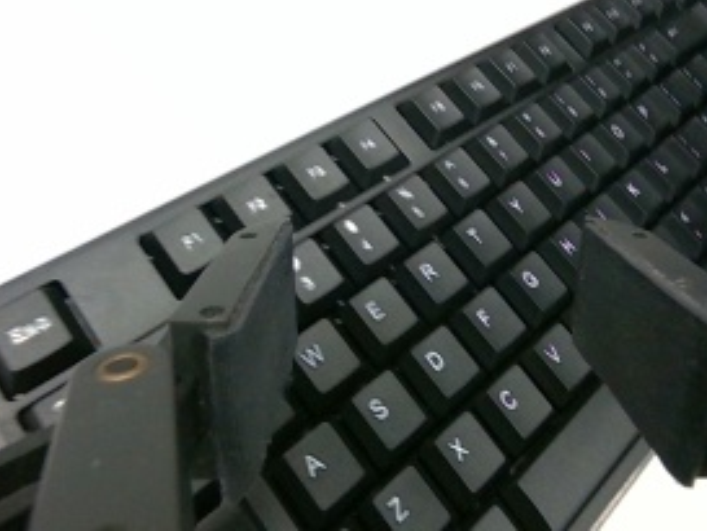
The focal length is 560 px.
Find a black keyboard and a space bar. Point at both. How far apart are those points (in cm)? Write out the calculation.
Black keyboard: pixel (617, 117), depth ≈ 20.0 cm
Space bar: pixel (563, 475), depth ≈ 13.6 cm
Offset in the image plane ≈ 10.6 cm
Depth offset = 20.0 - 13.6 = 6.4 cm
Straight-line distance = √(offset in the image plane² + depth offset²) = √(10.6² + 6.4²) = 12.4 cm
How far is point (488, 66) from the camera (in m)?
0.195
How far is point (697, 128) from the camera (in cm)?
21.1
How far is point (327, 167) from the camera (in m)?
0.155
